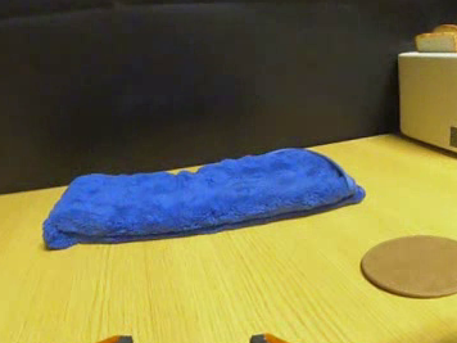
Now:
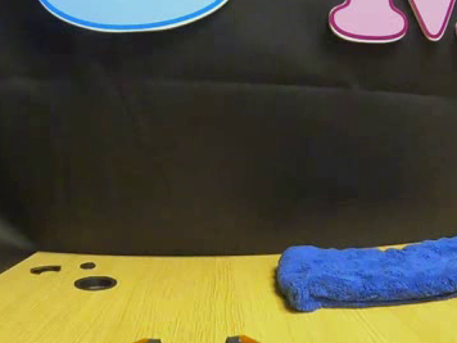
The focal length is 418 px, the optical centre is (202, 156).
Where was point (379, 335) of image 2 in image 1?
[107, 275]
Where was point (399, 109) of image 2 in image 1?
[174, 24]
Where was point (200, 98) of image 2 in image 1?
out of view
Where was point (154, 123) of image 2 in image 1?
out of view
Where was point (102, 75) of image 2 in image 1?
out of view
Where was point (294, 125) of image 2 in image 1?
[56, 55]
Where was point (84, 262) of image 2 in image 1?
out of view
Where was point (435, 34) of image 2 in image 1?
out of view
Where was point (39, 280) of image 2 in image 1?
out of view
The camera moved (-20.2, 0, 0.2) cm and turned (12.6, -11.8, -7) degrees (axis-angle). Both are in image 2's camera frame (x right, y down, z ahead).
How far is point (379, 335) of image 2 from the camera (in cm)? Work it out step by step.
Same point in image 1: (107, 275)
Lens distortion: too large to triangulate
Estimated depth ~ 33.7 cm
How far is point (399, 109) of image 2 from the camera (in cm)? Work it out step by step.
Same point in image 1: (174, 24)
Lens distortion: too large to triangulate
Estimated depth ~ 57.6 cm
